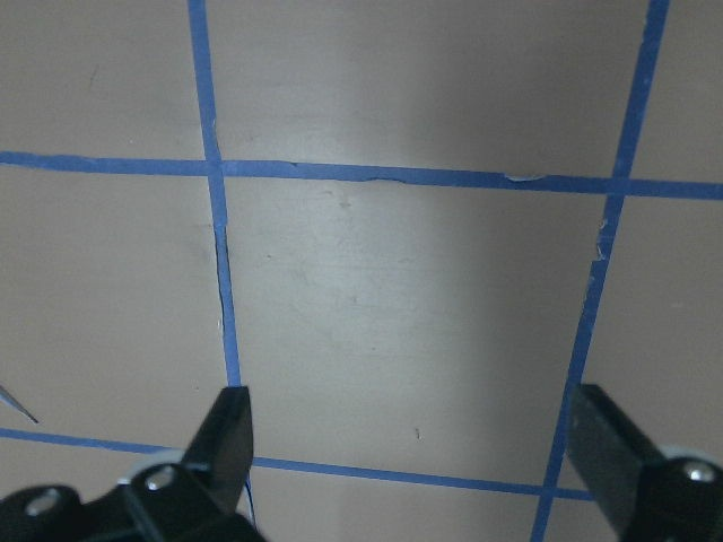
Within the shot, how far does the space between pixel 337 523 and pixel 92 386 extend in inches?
8.84

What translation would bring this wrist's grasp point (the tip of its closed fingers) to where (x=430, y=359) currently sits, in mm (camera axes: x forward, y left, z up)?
(203, -30, -23)

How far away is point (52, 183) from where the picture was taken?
342 mm

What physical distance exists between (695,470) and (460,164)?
0.758 ft

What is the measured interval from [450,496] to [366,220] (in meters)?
0.23

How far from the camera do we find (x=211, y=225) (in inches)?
13.40

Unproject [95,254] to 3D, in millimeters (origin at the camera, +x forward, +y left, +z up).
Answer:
(360, 188, 10)

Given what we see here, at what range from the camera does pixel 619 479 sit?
11.3 cm

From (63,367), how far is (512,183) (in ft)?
1.16

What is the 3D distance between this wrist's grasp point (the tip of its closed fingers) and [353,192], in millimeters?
184

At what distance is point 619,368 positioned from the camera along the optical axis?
0.35 m

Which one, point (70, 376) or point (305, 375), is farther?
point (70, 376)

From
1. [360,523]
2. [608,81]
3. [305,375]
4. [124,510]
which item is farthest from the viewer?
[360,523]

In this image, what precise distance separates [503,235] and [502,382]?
0.352ft

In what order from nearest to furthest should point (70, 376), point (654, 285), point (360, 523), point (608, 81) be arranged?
point (608, 81)
point (654, 285)
point (70, 376)
point (360, 523)

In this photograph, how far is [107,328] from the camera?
0.38 meters

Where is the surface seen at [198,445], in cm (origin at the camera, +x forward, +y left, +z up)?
(11.2, 3.7, -3.8)

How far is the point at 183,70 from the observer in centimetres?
30.3

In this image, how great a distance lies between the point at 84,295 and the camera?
374mm

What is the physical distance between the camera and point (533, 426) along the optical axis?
37.5 cm

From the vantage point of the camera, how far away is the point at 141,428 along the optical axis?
0.42m

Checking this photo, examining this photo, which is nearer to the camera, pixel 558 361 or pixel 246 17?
pixel 246 17

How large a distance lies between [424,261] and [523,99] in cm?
11.0

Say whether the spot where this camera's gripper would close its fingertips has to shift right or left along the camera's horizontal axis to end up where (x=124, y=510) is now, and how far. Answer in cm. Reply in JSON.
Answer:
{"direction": "left", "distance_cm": 5.5}

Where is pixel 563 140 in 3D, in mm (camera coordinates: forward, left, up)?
(295, -107, 72)

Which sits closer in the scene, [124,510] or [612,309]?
[124,510]

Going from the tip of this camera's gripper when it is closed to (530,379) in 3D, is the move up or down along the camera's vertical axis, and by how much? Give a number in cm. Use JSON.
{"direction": "down", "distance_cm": 3.7}
